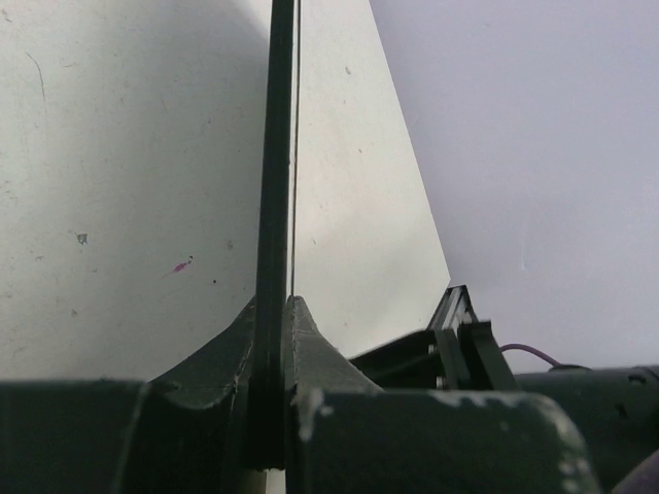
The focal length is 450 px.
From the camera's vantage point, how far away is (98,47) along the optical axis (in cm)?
20.4

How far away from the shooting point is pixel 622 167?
0.621 meters

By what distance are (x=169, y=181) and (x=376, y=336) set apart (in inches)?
10.16

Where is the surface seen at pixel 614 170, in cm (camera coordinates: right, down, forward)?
(38.1, -10.3, 62.6)

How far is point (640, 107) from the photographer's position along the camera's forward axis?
0.595 meters

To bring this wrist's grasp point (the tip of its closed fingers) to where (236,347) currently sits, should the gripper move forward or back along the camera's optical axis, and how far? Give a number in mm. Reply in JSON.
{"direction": "back", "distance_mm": 54}

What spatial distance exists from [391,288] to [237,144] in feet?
0.830

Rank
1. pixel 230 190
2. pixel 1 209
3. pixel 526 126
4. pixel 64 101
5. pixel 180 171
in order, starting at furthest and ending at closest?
1. pixel 526 126
2. pixel 230 190
3. pixel 180 171
4. pixel 64 101
5. pixel 1 209

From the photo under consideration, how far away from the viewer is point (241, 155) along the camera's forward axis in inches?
11.41

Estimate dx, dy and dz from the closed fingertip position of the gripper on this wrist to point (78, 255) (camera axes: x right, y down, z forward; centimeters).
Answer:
(-8.6, -1.5, 2.6)

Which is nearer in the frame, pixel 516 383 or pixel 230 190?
pixel 516 383

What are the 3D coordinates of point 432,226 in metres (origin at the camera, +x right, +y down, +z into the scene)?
(0.155, -0.030, 0.691)

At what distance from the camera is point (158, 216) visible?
0.216 m

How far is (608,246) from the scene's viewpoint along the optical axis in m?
0.655

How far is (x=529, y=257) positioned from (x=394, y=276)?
0.314 m

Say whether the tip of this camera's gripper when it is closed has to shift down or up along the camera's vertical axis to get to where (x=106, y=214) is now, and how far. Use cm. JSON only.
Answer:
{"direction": "up", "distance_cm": 3.3}

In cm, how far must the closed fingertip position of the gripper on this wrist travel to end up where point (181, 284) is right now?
9.2

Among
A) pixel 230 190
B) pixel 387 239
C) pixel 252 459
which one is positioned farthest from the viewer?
pixel 387 239

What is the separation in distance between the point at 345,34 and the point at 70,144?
0.418 m

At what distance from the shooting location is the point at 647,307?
65.7cm

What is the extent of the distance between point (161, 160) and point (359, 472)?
224 mm

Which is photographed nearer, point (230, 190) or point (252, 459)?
point (252, 459)

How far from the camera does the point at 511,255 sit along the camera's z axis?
2.339 ft

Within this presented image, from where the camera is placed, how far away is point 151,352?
19.6 cm

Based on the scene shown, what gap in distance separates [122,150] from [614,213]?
2.149 ft

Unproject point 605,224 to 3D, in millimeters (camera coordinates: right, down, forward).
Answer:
(384, -31, 648)

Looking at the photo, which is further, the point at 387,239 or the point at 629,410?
the point at 387,239
